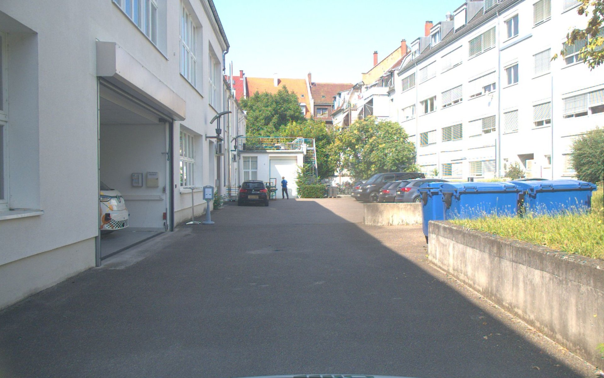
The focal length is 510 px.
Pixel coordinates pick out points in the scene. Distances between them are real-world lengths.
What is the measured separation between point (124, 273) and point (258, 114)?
2637 inches

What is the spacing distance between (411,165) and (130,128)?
1453 inches

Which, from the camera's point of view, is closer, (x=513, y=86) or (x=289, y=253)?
(x=289, y=253)

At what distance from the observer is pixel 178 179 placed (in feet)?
51.5

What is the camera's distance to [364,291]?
23.0 ft

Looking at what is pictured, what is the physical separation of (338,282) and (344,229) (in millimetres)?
7446

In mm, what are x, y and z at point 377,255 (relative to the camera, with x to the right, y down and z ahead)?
(1398, 1318, 10067)

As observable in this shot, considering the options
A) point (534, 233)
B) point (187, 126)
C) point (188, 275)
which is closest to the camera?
point (534, 233)

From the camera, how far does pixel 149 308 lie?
6.37 meters

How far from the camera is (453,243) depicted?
787 centimetres

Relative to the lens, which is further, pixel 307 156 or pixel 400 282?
pixel 307 156

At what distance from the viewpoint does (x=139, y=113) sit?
42.1 feet

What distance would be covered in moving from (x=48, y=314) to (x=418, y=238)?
8.74 m

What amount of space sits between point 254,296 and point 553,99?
28.7 meters

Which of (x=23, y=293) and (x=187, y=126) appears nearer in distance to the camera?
(x=23, y=293)

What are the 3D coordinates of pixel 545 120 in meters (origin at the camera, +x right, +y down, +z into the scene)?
(14.78, -3.87, 31.47)

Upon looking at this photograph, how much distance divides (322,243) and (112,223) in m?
5.24

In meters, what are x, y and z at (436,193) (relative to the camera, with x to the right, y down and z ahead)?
(2.77, 0.16, 10.81)

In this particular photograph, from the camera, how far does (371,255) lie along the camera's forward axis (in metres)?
10.1

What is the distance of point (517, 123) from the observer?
112ft

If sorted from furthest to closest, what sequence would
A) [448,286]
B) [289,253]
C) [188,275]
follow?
[289,253] → [188,275] → [448,286]

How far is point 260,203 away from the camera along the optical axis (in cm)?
2923

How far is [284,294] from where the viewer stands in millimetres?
6947
